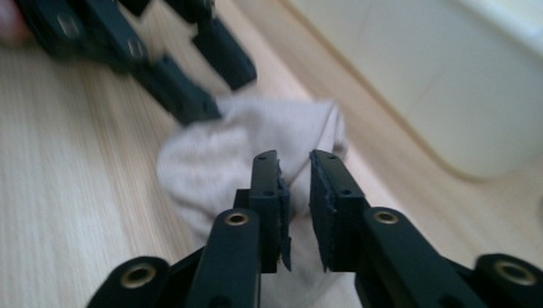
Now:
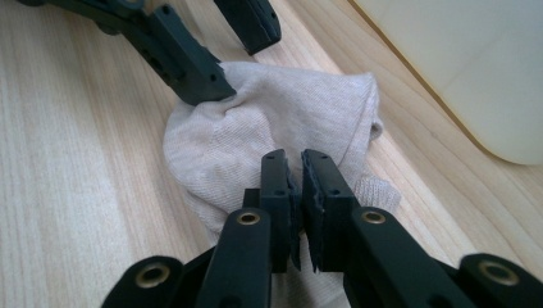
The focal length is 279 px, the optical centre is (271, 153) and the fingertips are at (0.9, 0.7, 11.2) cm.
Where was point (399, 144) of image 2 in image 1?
[370, 165]
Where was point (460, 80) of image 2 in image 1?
[419, 108]
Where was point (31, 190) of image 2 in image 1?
[46, 217]
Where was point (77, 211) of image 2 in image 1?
[86, 234]
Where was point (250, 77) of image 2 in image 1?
[234, 107]
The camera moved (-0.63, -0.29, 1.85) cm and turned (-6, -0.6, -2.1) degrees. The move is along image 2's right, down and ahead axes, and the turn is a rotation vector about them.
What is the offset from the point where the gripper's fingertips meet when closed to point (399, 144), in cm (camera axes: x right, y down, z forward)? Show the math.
Match in image 1: (370, 165)
Lens distortion: small
Corrected for the turn = (370, 165) rotated by (6, 0.6, 2.1) degrees = (373, 139)
Shift in x = 373 − 399 = -26 px
Pixels from centre = 373 − 271 = 102 px
Depth = (focal length × move right − pixels from centre × move ahead) ÷ shift = (279 × (-0.63) − 102 × 1.85) ÷ (-26) = (-175.77 − 188.7) ÷ (-26) = -364.47 ÷ (-26) = 14.0 cm
Right of the camera = (x − centre x) × depth ÷ focal length = (399 − 271) × 14.0 ÷ 279 = 6.4 cm
Down from the camera = (y − centre y) × depth ÷ focal length = (144 − 153) × 14.0 ÷ 279 = -0.5 cm
From the fingertips = (right, down, depth) − fingertips = (6.4, -0.5, 14.0) − (0.9, 0.7, 11.2) = (5.5, -1.2, 2.8) cm
Would closing now pinch that exact spot? no
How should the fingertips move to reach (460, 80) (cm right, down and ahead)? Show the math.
Match in image 1: (419, 108)
Lens distortion: small
Corrected for the turn = (419, 108) rotated by (6, 0.6, 2.1) degrees = (428, 83)
Shift in x = 428 − 460 = -32 px
Pixels from centre = 428 − 271 = 157 px
Depth = (focal length × move right − pixels from centre × move ahead) ÷ shift = (279 × (-0.63) − 157 × 1.85) ÷ (-32) = (-175.77 − 290.45) ÷ (-32) = -466.22 ÷ (-32) = 14.6 cm
Right of the camera = (x − centre x) × depth ÷ focal length = (460 − 271) × 14.6 ÷ 279 = 9.9 cm
Down from the camera = (y − centre y) × depth ÷ focal length = (80 − 153) × 14.6 ÷ 279 = -3.8 cm
From the fingertips = (right, down, depth) − fingertips = (9.9, -3.8, 14.6) − (0.9, 0.7, 11.2) = (9.0, -4.5, 3.4) cm
Would closing now pinch that exact spot? no
